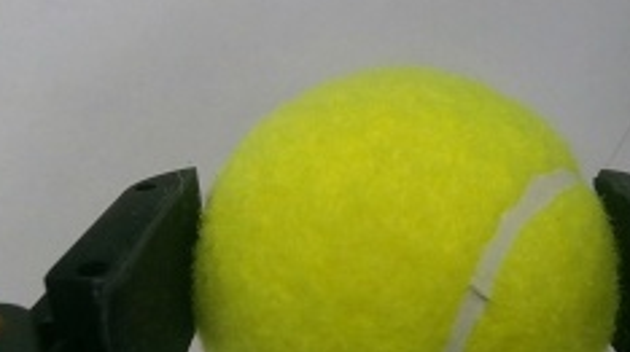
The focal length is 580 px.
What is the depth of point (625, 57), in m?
0.220
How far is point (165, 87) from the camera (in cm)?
20.4
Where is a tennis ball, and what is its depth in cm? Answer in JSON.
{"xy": [407, 253], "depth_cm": 7.7}
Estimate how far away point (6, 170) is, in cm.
18.9
